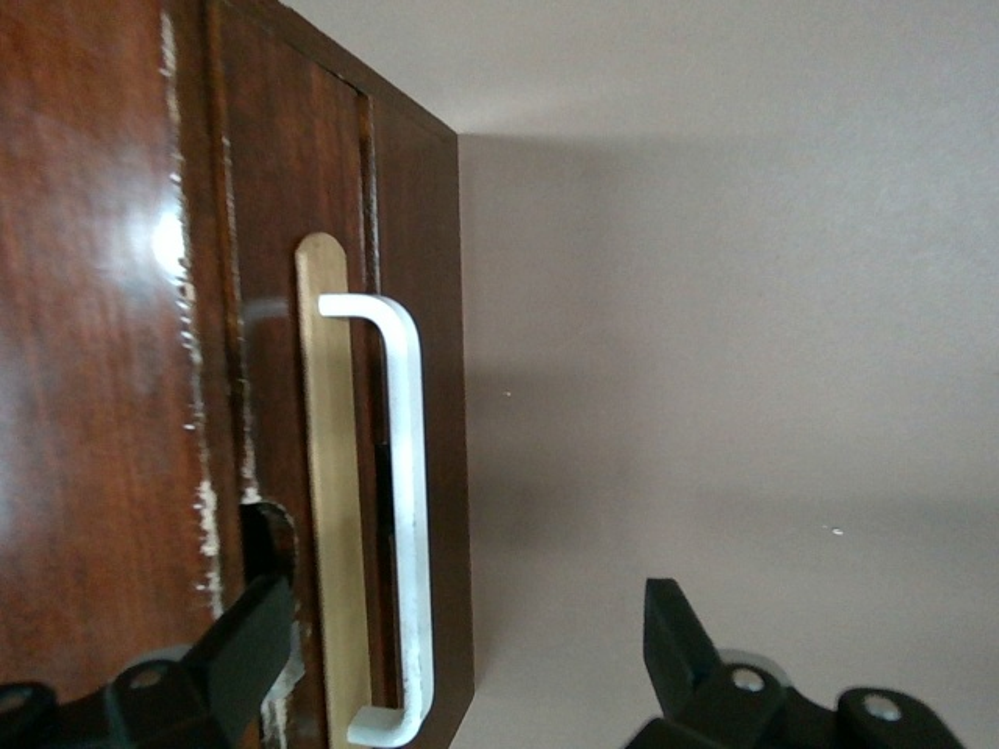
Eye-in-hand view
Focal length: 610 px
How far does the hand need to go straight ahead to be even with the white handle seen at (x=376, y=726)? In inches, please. 1.9 in
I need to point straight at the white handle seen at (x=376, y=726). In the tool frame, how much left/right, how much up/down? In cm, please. left by 3.6 cm / down by 6.8 cm
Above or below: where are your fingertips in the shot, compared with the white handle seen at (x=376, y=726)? above
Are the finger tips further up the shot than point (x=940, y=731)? yes
